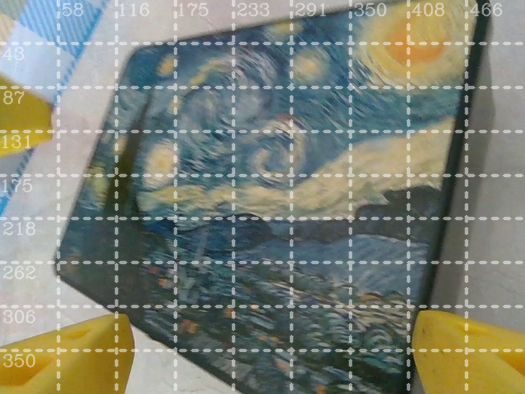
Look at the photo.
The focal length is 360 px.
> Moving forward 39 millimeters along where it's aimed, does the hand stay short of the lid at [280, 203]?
Yes.
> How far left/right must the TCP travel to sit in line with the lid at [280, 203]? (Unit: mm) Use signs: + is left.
-4
